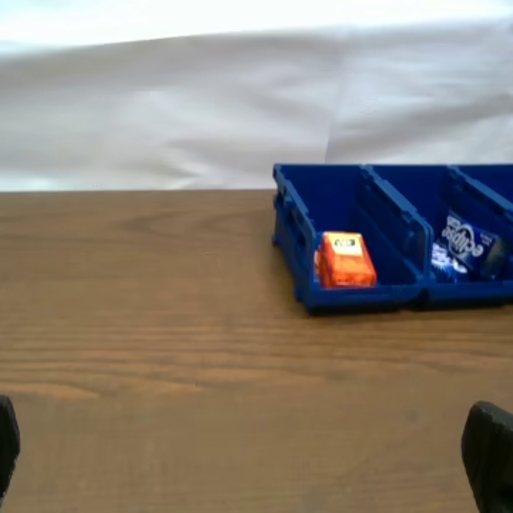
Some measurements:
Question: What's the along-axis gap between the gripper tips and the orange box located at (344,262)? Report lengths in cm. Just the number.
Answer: 28.2

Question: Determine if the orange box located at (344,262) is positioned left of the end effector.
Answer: Nope

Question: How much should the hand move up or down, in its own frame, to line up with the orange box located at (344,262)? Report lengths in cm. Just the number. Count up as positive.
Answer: -10.4

